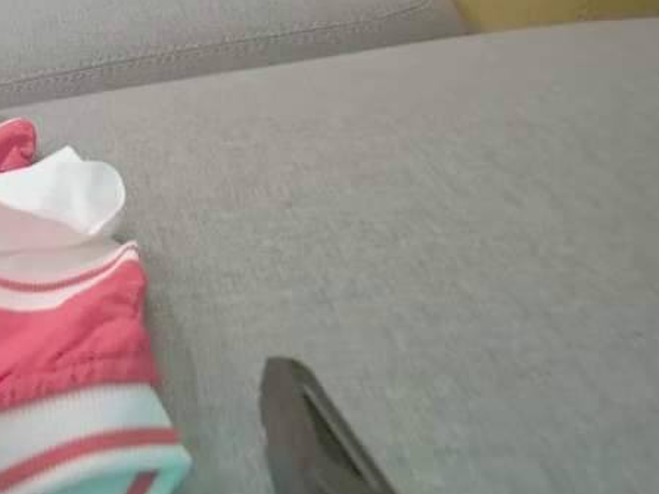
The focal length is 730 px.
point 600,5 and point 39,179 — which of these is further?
point 600,5

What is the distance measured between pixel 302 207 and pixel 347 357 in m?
0.069

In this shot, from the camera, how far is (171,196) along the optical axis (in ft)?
0.810

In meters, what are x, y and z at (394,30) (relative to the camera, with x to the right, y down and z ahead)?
(0.041, -0.150, 0.561)

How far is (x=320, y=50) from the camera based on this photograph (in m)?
0.541

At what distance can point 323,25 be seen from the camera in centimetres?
53.9

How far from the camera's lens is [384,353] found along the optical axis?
0.617ft

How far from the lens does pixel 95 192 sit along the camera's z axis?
0.207 m

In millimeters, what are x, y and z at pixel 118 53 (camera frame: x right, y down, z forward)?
(-143, -135, 501)

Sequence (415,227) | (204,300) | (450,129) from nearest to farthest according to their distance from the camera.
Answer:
(204,300)
(415,227)
(450,129)

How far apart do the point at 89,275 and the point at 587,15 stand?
17.50 inches

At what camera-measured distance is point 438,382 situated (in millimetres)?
182

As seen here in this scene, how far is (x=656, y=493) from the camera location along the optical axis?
0.162 m

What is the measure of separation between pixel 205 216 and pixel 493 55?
184 millimetres

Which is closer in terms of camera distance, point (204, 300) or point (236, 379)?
point (236, 379)

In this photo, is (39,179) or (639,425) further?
(39,179)

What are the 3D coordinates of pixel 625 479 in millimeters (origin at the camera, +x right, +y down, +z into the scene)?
(58, 47, 164)

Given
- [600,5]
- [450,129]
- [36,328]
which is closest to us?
[36,328]

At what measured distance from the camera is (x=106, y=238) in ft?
0.655

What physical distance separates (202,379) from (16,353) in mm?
47

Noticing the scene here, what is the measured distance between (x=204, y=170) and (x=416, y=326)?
0.104 m

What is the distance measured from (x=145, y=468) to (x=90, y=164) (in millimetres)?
111

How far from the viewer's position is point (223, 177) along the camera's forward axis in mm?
259
